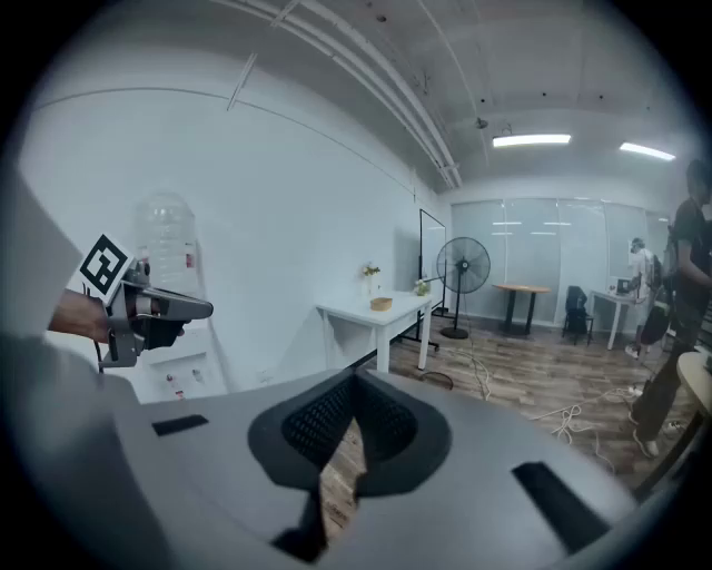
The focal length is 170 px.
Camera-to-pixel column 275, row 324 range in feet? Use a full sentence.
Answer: The z-distance from the camera to pixel column 275, row 324 is 3.3 feet.
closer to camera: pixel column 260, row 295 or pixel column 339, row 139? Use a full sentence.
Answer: From the camera's viewpoint, the closer of pixel column 260, row 295 and pixel column 339, row 139 is pixel column 260, row 295.
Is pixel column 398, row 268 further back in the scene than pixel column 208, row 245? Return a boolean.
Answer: True
